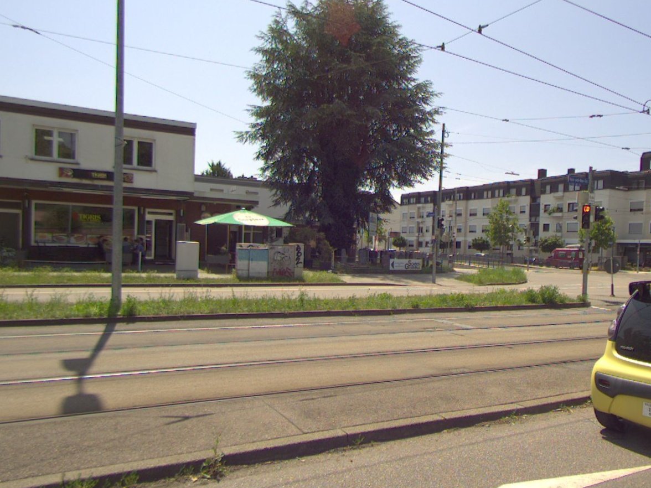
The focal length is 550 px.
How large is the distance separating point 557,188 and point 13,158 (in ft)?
226

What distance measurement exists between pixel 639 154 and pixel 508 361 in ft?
253

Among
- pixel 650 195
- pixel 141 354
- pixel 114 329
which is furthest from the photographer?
pixel 650 195

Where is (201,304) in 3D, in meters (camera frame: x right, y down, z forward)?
(-2.44, 1.17, 11.15)

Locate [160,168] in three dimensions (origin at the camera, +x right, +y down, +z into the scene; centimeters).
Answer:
(-784, -348, 2726)

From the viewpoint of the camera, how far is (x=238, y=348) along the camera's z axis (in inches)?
302

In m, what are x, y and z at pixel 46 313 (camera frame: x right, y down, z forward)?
(-4.68, 1.15, 9.66)

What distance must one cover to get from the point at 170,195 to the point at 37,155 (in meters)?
6.25

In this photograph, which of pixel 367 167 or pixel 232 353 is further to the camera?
pixel 367 167

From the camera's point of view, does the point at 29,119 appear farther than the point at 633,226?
No

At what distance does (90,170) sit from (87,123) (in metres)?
2.06

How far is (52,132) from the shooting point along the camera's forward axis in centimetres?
2545

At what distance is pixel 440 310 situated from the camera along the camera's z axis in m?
12.9

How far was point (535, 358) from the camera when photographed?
7.45 meters

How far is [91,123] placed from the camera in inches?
1022

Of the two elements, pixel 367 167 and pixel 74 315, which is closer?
pixel 74 315

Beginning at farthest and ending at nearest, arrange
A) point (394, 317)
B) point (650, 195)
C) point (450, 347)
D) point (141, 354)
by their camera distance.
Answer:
point (650, 195) → point (394, 317) → point (450, 347) → point (141, 354)

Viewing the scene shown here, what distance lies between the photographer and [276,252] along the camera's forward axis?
77.0ft

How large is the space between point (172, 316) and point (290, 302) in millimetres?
2561

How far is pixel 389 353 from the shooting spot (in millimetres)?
7621

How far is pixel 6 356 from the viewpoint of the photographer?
22.7 feet

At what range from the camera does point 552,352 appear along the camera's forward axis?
7975 millimetres

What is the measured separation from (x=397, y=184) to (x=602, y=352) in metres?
35.0
